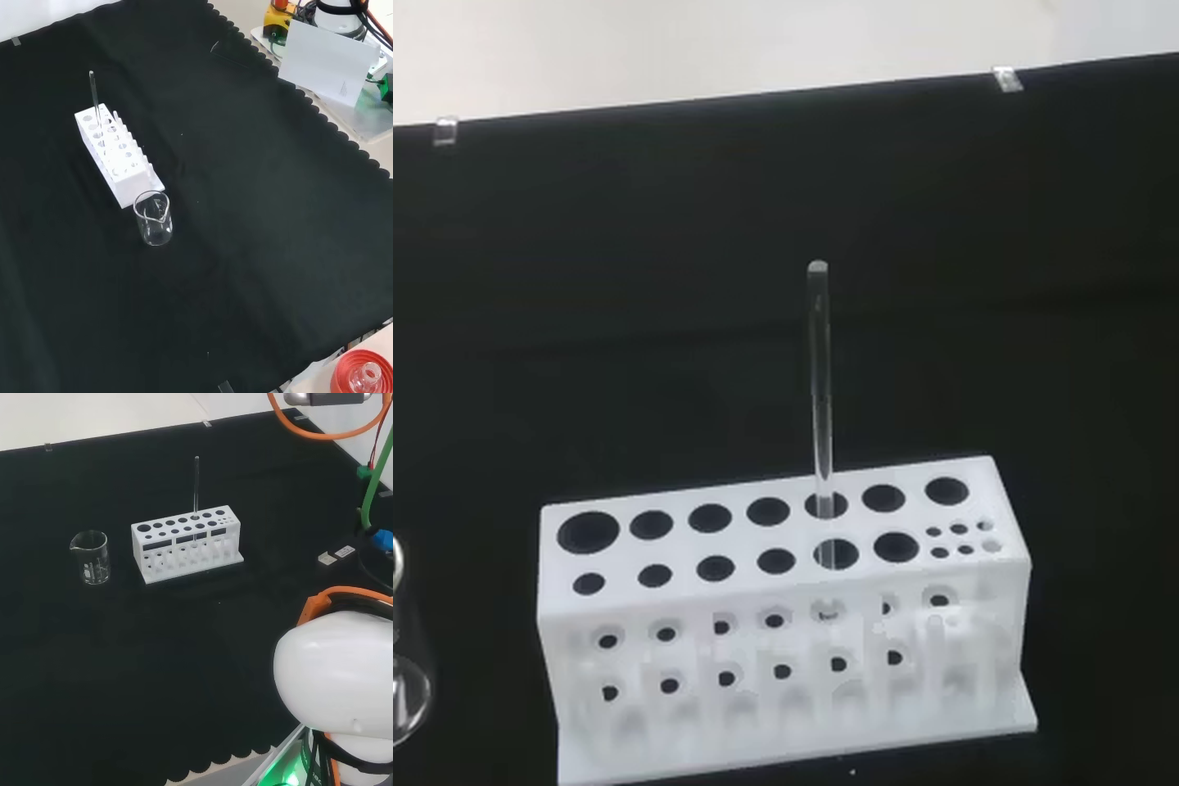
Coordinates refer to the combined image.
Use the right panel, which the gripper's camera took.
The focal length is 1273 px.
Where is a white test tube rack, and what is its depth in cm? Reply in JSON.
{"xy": [783, 630], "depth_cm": 61.7}
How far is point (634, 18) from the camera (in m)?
2.991
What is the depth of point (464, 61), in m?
2.859
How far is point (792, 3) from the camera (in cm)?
302.4
